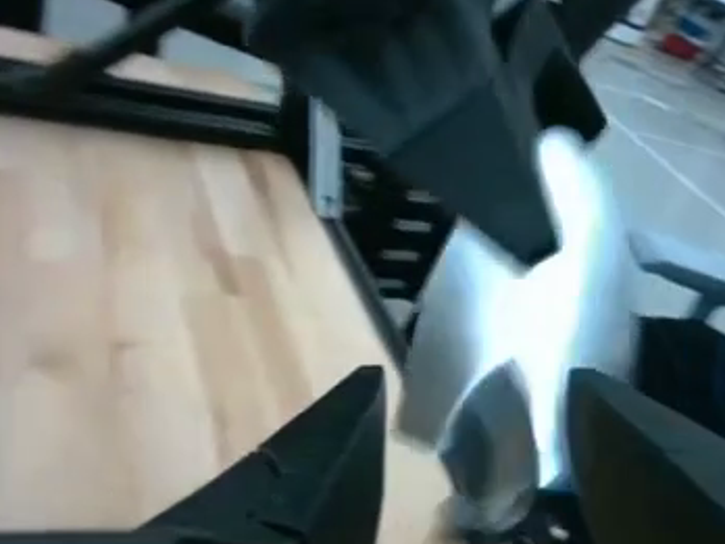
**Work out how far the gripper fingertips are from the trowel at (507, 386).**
About 50 mm.

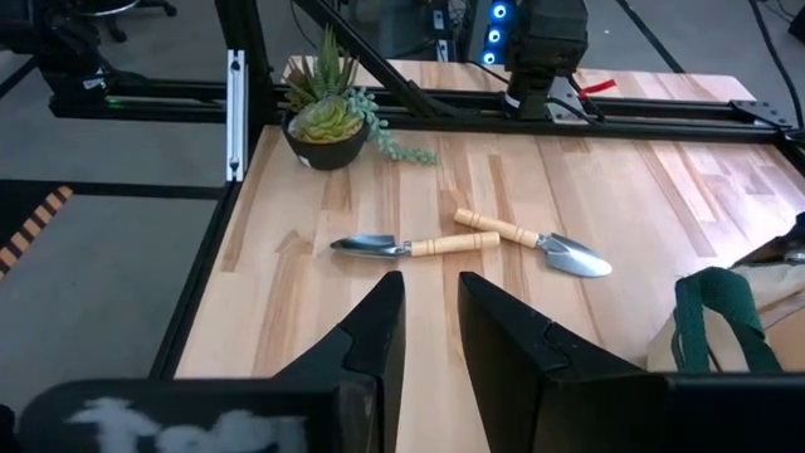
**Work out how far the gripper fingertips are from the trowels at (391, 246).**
About 313 mm.

